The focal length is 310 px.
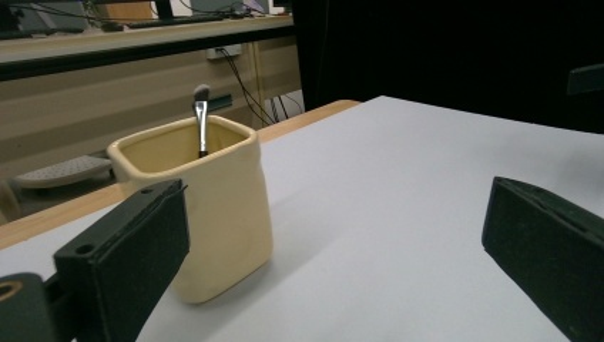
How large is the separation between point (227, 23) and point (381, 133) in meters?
1.203

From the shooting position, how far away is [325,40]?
138.7 cm

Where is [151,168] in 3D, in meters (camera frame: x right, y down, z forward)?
(-0.112, -0.001, 0.230)

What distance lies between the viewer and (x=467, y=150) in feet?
1.331

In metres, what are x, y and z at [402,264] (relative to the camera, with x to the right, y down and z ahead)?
(0.079, 0.074, 0.240)

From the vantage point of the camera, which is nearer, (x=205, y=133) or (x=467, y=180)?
(x=205, y=133)

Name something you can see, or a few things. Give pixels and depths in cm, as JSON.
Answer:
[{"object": "brush", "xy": [200, 120], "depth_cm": 23.6}, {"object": "cup", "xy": [202, 214], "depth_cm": 18.5}]

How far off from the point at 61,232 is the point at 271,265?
22.2 centimetres

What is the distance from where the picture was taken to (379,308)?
0.680 ft

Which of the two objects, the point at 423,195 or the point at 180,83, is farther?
the point at 180,83

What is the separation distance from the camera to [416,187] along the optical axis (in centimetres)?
33.6

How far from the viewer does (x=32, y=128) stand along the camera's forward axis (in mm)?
1088

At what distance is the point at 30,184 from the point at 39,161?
1.805ft

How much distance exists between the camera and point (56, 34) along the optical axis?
3.796ft

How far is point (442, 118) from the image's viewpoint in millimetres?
513

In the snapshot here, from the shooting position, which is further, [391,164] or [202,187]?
[391,164]

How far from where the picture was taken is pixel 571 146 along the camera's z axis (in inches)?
15.63

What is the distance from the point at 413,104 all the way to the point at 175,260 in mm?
582
